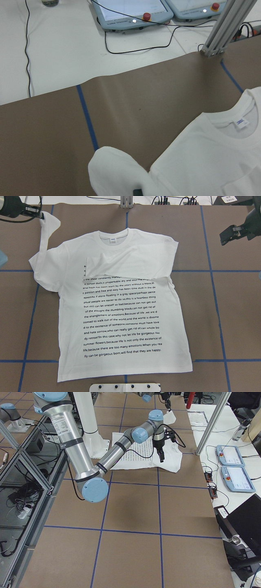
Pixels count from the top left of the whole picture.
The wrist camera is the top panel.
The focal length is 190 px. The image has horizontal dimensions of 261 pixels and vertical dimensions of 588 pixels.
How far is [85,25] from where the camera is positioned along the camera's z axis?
73.9 centimetres

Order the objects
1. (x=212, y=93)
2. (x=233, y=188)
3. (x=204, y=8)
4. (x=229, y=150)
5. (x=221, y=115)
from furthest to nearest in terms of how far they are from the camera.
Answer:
(x=204, y=8) > (x=212, y=93) > (x=221, y=115) > (x=229, y=150) > (x=233, y=188)

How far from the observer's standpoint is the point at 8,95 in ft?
1.82

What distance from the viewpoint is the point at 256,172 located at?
39.0 centimetres

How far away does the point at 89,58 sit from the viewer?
2.152 ft

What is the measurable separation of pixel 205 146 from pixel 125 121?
0.18 metres

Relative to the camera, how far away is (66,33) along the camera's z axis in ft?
2.32

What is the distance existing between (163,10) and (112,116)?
0.55 m

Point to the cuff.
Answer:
(118, 171)

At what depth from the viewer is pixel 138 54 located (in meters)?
0.68

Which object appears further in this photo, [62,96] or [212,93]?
[212,93]

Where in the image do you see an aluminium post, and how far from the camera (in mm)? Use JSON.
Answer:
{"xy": [222, 28], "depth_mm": 467}

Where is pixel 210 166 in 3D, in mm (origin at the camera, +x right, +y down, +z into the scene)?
(163, 139, 391)

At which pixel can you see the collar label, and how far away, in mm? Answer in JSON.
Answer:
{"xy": [242, 121], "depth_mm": 448}

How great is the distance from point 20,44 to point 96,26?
282 millimetres

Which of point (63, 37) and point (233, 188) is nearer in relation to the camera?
point (233, 188)

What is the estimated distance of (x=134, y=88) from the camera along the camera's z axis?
47.7 centimetres

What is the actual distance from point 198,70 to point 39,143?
1.416 ft

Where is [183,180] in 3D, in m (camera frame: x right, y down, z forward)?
(0.104, 0.160, 0.371)

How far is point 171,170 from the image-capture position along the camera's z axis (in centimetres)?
37.9
